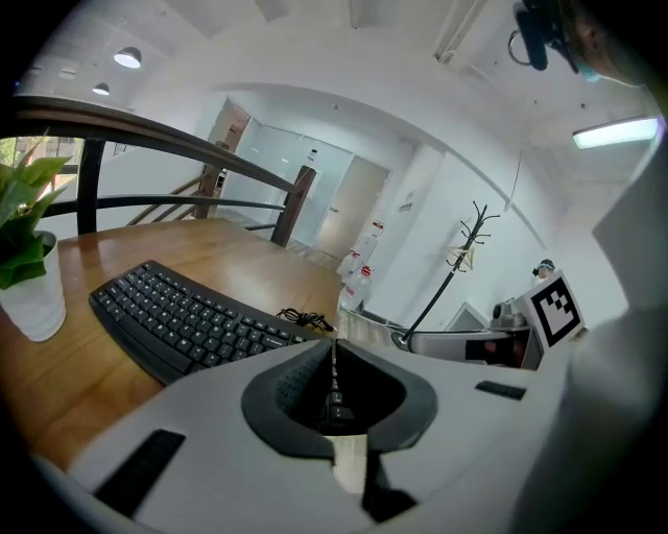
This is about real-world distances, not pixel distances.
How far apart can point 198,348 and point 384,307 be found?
1846mm

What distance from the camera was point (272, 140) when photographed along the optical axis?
10.005 feet

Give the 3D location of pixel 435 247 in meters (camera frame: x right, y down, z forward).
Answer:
(1.067, -0.146, 1.521)

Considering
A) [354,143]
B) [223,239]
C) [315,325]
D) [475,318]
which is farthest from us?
[354,143]

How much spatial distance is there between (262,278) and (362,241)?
8.224 ft

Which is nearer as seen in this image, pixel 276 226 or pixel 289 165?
pixel 276 226

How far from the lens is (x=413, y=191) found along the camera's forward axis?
1.91m

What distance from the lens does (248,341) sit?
178 millimetres

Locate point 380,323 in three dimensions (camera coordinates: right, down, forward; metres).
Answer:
(0.543, 0.765, 1.811)

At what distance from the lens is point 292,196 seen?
1435mm

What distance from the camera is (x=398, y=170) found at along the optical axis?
9.275 feet

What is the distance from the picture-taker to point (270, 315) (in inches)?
9.37

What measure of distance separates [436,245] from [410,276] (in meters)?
0.44

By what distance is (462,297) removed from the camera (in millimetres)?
1615

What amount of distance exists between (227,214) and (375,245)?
3.25 m

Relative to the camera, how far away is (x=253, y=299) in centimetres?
28.6

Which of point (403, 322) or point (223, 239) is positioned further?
point (403, 322)

